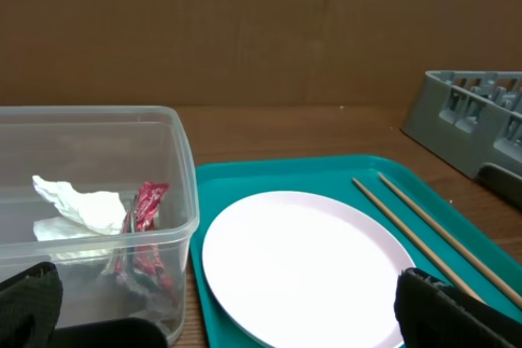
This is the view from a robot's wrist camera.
Q1. The red wrapper at (143,222) sideways from the fingers: how far? Tell me briefly.
A1. 7.3 cm to the left.

Q2. Relative to my gripper, is the tissue at (84,208) on the left or the right? Tell me briefly.
A2. Looks like left.

Q3. Determine the left-right offset of the white plate at (305,264) from the fingertips. Reply in plain English.
A3. 6.8 cm to the right to line up with the white plate at (305,264).

Q4. Compute the distance along the gripper's forward axis from the finger tips to the white plate at (305,264). Answer in a sentence.
A4. The white plate at (305,264) is 16.9 cm ahead.

Q5. How far is the tissue at (84,208) beyond where the jaws currently end, along the gripper axis? Answer in a sentence.
A5. That'd be 17.4 cm.

Q6. In the approach direction, what's the distance between the fingertips and the red wrapper at (143,222)? Tell me briefly.
A6. 17.0 cm ahead.

